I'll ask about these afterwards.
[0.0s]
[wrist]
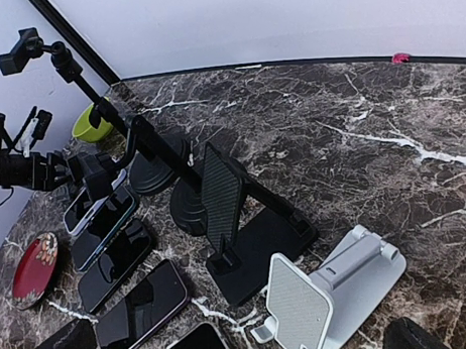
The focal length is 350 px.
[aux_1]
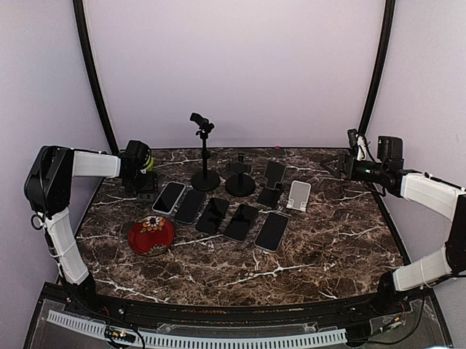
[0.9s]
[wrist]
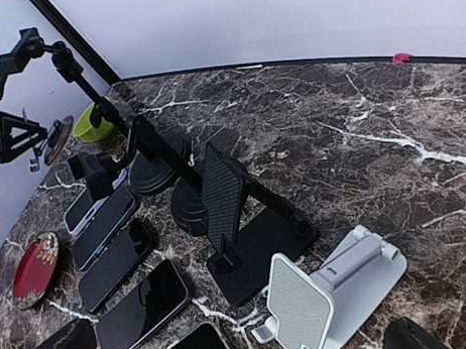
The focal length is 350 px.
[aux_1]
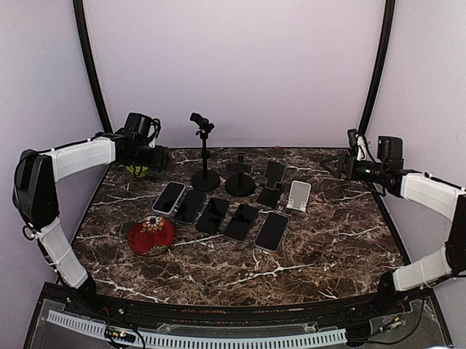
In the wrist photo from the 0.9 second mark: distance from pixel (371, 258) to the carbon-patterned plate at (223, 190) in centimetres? 13.3 centimeters or so.
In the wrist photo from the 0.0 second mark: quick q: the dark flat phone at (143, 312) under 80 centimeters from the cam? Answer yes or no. yes
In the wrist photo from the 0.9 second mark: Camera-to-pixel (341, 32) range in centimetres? The depth is 45.1 centimeters.
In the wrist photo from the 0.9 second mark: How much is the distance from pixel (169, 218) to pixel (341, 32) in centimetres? Somewhere around 35.7 centimeters.
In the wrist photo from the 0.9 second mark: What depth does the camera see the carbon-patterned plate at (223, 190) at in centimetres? Looks like 27.6 centimeters.
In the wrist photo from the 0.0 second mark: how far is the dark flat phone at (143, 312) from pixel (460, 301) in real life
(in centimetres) They're about 33.0 centimeters apart.
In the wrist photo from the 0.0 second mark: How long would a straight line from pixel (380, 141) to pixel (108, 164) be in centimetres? I'd say 28.4 centimeters.
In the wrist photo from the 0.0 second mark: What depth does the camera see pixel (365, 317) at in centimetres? Roughly 25.1 centimeters from the viewpoint.
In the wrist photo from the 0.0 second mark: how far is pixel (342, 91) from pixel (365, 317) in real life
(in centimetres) About 28.7 centimeters, straight-line.
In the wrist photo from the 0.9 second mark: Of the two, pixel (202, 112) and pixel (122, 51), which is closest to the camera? Pixel (202, 112) is in front.
